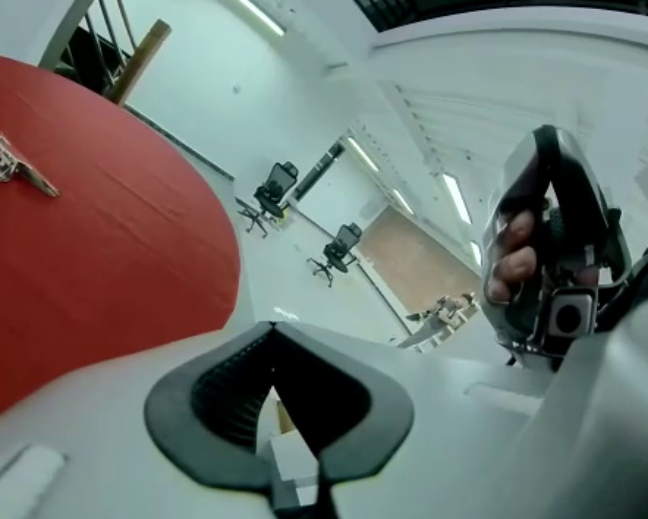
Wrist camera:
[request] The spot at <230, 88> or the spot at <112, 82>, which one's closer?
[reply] The spot at <112, 82>
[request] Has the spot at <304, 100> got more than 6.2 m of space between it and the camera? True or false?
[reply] False
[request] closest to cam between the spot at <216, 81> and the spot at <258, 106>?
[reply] The spot at <216, 81>
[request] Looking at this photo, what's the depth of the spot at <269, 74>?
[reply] 2.93 m
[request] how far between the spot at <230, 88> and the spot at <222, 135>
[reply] 0.87 m
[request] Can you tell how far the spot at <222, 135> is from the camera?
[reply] 3.31 m
